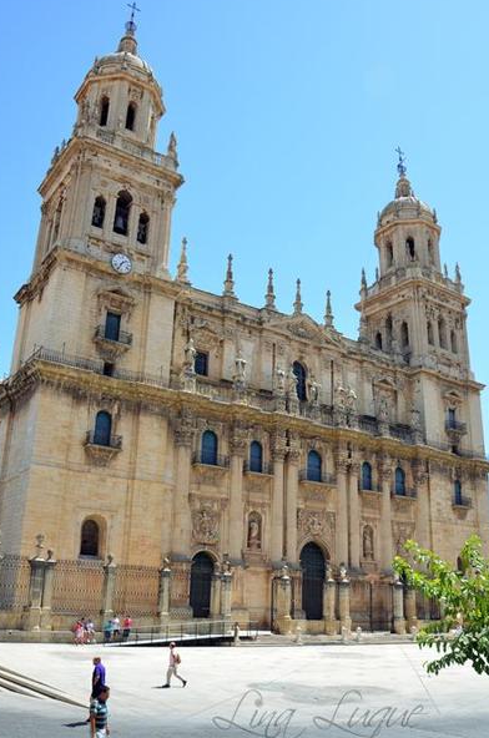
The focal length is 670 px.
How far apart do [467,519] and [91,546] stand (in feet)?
82.8

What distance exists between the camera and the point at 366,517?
37.6 m

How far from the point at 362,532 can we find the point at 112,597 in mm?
16443

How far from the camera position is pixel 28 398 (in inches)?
1144

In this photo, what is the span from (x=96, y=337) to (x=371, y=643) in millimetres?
18835

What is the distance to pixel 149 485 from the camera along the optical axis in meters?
29.3

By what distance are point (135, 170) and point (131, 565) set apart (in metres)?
19.5

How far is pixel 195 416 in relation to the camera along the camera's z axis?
32.3 metres

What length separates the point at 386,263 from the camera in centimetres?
5008

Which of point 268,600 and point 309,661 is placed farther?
point 268,600

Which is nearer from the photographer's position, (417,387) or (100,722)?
(100,722)

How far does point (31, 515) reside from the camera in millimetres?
26011

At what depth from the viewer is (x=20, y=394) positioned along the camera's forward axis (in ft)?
98.7

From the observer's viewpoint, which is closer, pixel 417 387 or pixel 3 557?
pixel 3 557

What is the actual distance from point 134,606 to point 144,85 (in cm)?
2677

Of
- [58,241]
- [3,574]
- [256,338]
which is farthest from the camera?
[256,338]

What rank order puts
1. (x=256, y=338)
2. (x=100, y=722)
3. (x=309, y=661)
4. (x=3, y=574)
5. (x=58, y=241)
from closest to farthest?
(x=100, y=722)
(x=309, y=661)
(x=3, y=574)
(x=58, y=241)
(x=256, y=338)

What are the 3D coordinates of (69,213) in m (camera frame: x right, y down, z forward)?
(-8.40, -7.44, 31.81)

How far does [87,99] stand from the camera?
35696 millimetres

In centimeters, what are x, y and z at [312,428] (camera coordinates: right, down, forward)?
(366, 320, 3605)

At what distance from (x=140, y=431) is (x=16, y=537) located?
6887mm

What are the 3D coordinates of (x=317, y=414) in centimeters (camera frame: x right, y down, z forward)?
(405, 253, 3719)

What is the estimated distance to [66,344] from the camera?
96.2 ft
